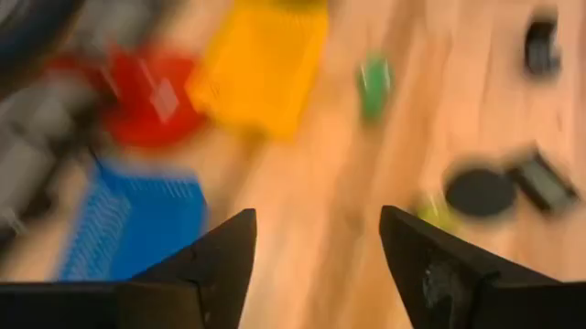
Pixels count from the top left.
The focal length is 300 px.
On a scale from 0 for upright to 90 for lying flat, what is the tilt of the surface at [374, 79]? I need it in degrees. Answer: 87°
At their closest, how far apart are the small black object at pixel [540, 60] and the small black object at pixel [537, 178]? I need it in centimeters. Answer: 9.8cm
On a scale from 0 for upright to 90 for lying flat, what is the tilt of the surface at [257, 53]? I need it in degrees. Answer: 88°
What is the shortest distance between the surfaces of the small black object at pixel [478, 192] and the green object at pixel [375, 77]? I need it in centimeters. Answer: 9.9cm
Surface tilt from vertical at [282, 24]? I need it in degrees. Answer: 18°
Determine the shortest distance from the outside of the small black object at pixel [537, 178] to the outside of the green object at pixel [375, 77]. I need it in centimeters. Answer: 13.6cm
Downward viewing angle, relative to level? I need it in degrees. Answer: 69°
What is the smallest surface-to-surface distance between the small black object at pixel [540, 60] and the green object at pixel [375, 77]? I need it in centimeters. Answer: 14.4cm
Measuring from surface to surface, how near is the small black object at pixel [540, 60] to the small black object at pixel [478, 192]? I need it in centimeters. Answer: 12.6cm
